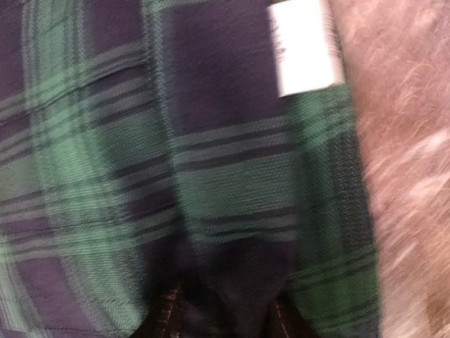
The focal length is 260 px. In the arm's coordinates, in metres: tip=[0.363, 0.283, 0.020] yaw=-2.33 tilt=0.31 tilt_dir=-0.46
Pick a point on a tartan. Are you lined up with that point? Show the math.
Tartan: pixel (150, 162)
Spot straight below the gripper: (223, 287)
Gap right in the image ~ -0.025 m
Gap up in the image ~ 0.049 m
Image right, in the arm's axes = (cos(yaw), sin(yaw)) = (cos(-2.33), sin(-2.33)) = (-0.688, -0.725)
Image up, in the arm's axes = (-sin(yaw), cos(yaw)) = (0.725, -0.688)
Move = gap right * image right + gap up * image up = -0.025 * (-0.688, -0.725) + 0.049 * (0.725, -0.688) = (0.053, -0.016) m
Target = tip + move = (0.363, 0.283) + (0.053, -0.016) = (0.416, 0.267) m
Distance to move = sqrt(0.053**2 + (-0.016)**2) = 0.055 m
Lined up (within 0.02 m)? 0.055 >= 0.02, so no
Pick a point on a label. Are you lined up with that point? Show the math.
Label: pixel (304, 37)
Spot straight below the gripper: (223, 287)
Gap right in the image ~ 0.027 m
Gap up in the image ~ 0.092 m
Image right, in the arm's axes = (cos(yaw), sin(yaw)) = (cos(-2.33), sin(-2.33)) = (-0.688, -0.725)
Image up, in the arm's axes = (-sin(yaw), cos(yaw)) = (0.725, -0.688)
Move = gap right * image right + gap up * image up = 0.027 * (-0.688, -0.725) + 0.092 * (0.725, -0.688) = (0.048, -0.083) m
Target = tip + move = (0.363, 0.283) + (0.048, -0.083) = (0.411, 0.200) m
Distance to move = sqrt(0.048**2 + (-0.083)**2) = 0.096 m
Lined up (within 0.02 m)? 0.096 >= 0.02, so no
